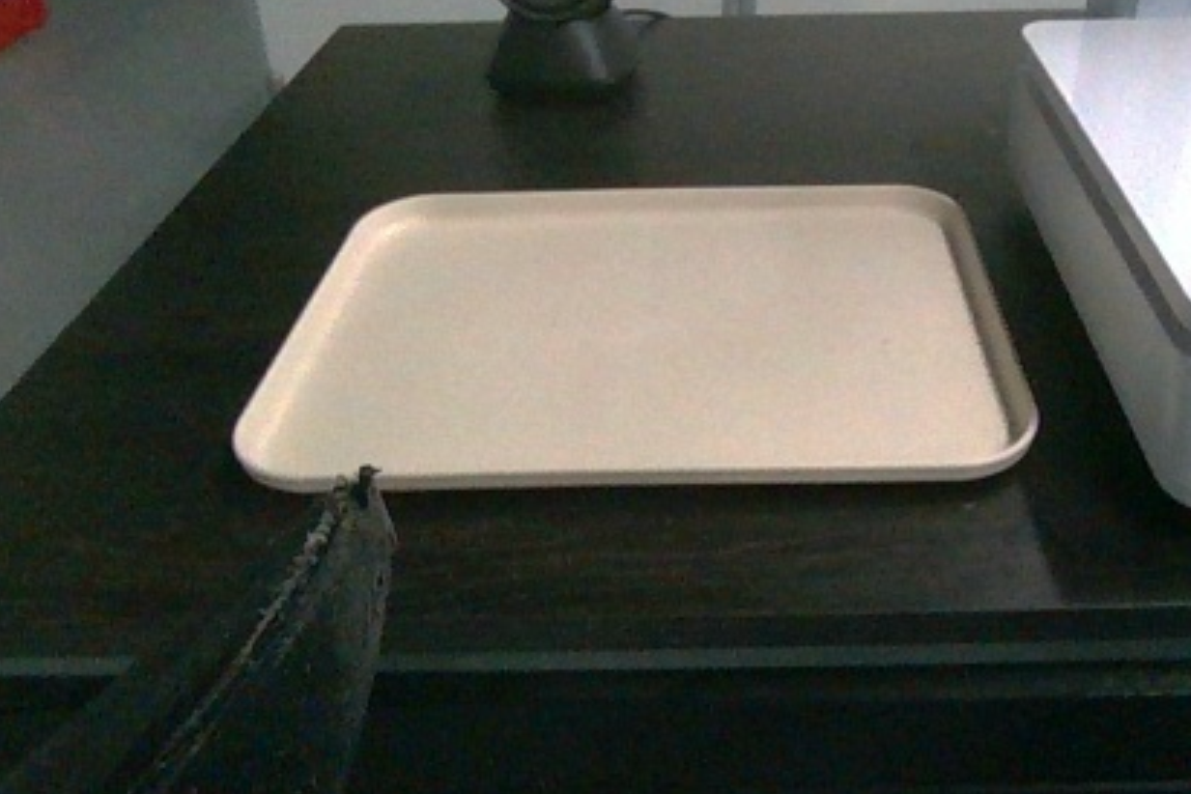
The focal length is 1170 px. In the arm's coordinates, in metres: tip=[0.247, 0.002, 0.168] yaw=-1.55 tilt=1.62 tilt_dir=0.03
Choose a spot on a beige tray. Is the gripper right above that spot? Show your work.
Beige tray: at (694, 334)
Going straight down, the gripper lands: below the picture
Gap right in the picture ≈ -0.039 m
Gap up in the picture ≈ 0.357 m
Picture right, in the arm's axes = (cos(yaw), sin(yaw)) = (cos(-1.55), sin(-1.55)) = (0.021, -1.000)
Picture up, in the arm's axes = (-sin(yaw), cos(yaw)) = (1.000, 0.021)
Move = gap right × picture right + gap up × picture up = -0.039 × (0.021, -1.000) + 0.357 × (1.000, 0.021) = (0.356, 0.046) m
New position = tip + move = (0.247, 0.002) + (0.356, 0.046) = (0.603, 0.048) m
Length of the move = √(0.356² + 0.046²) = 0.359 m
Lined up (within 0.02 m)? 0.359 ≥ 0.02, so no
